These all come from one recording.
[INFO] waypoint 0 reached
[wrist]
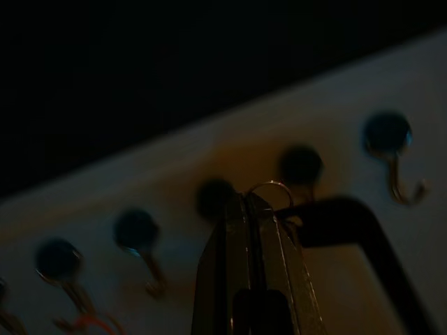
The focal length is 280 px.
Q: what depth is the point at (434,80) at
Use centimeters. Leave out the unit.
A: 12.7
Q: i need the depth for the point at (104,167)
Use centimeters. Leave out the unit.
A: 13.5
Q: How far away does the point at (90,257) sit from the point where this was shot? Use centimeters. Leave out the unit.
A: 13.6
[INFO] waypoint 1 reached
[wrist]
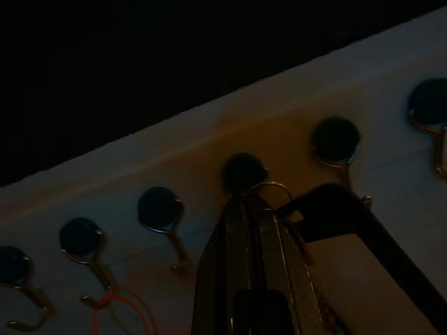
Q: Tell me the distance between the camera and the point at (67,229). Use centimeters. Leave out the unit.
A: 13.2
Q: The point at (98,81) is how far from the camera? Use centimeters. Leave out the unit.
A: 12.7
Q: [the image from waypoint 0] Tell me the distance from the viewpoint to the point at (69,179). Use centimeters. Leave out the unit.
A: 13.6
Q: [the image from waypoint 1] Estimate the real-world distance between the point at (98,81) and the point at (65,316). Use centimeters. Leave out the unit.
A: 12.1
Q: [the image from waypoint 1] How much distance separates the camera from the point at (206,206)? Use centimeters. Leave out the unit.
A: 13.0
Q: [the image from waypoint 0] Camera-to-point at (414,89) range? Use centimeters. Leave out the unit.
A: 12.7
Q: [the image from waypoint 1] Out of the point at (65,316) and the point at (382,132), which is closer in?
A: point at (382,132)
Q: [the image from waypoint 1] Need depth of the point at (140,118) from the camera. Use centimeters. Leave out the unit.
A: 12.7
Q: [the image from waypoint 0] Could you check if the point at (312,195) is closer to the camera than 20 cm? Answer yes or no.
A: Yes.
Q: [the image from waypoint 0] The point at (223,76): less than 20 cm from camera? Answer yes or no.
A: Yes.
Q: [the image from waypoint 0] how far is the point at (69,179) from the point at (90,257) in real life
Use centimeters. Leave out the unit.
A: 3.9
